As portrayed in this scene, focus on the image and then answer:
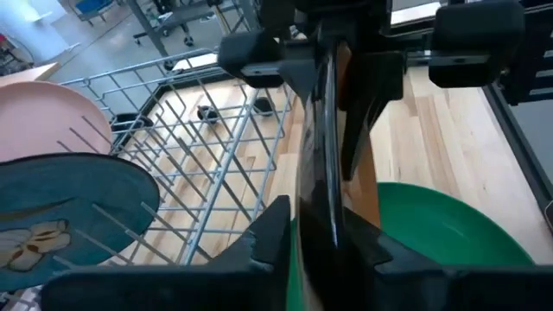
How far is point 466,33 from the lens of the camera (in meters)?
0.144

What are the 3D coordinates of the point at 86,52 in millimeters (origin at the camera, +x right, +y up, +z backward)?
(-3019, 1667, -4346)

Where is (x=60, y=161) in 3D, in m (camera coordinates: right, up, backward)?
(-0.194, -0.003, -0.246)

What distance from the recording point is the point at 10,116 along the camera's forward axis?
0.474 meters

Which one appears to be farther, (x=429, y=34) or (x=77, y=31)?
(x=77, y=31)

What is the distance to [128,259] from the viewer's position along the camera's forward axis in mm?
415

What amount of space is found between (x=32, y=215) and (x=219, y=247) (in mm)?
208

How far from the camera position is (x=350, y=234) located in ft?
0.243

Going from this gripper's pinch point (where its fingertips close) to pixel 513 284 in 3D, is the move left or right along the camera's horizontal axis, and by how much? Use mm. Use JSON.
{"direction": "right", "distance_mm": 20}

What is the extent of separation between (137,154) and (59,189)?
0.331 meters

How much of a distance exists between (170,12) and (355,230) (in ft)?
12.986

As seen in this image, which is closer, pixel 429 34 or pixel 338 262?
pixel 338 262

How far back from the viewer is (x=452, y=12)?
0.486ft

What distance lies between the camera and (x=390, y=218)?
1.069ft

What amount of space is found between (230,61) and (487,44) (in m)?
0.159

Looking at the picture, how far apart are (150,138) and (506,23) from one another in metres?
0.631

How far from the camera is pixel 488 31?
0.460 feet

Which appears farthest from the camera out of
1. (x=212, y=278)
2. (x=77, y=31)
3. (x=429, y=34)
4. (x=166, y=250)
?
(x=77, y=31)

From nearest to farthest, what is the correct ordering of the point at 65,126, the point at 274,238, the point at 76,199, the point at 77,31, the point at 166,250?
the point at 274,238, the point at 76,199, the point at 166,250, the point at 65,126, the point at 77,31

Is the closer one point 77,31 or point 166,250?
point 166,250

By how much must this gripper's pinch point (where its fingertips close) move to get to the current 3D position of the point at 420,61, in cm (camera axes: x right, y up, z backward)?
(8.2, 8.2, -7.1)

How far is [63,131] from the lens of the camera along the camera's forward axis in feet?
1.709

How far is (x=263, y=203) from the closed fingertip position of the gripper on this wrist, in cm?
27.7

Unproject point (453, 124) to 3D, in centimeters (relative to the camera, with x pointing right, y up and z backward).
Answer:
(25.1, 4.8, -40.0)

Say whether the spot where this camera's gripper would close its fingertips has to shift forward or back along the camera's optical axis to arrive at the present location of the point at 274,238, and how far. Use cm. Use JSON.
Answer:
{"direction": "back", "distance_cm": 4.0}

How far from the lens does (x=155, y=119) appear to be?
679 millimetres

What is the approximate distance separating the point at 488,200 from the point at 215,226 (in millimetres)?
348
